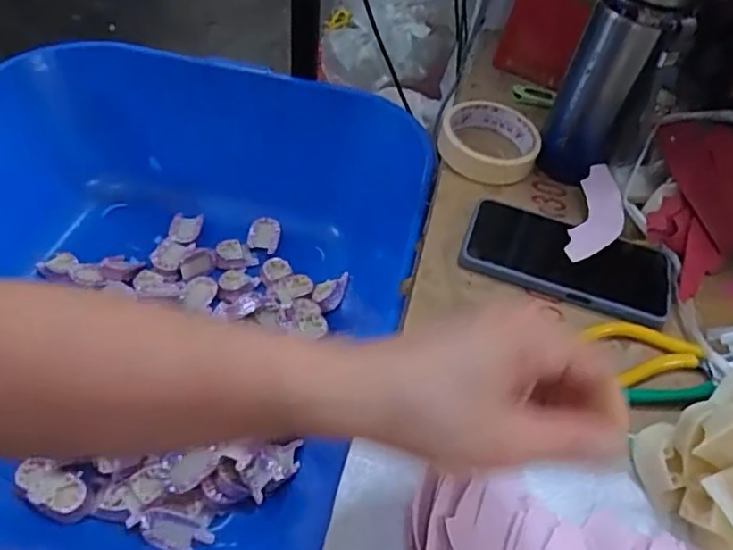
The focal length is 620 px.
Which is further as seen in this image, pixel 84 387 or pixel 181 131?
pixel 181 131

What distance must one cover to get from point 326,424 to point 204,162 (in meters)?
0.635

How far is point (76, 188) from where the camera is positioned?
81.2cm

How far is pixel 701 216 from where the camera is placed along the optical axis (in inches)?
20.26

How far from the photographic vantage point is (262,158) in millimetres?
794

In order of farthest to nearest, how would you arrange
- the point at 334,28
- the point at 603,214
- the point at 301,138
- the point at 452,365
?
1. the point at 334,28
2. the point at 301,138
3. the point at 603,214
4. the point at 452,365

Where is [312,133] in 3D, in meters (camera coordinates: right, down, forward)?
(-0.066, -0.174, 0.764)

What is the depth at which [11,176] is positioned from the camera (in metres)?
0.784

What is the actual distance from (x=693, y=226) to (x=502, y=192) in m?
0.157

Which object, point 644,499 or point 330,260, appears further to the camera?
point 330,260

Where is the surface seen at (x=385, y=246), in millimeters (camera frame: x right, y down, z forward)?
(23, -35, 766)

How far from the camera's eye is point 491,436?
0.796 ft

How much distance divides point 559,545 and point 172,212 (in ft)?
2.166

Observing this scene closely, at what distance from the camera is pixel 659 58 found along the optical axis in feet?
1.538

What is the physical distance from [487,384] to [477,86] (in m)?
0.499

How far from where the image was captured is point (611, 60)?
1.629 ft

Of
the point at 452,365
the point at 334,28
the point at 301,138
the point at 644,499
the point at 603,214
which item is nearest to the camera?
the point at 452,365

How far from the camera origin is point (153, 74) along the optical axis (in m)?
0.769

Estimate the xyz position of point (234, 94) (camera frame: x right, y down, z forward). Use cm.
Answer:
(-16.5, -22.6, 77.5)

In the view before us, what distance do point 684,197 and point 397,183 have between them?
33.8 cm

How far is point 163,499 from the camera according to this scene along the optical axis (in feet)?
1.820

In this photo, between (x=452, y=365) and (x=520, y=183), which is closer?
(x=452, y=365)

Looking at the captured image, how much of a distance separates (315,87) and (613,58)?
1.236ft
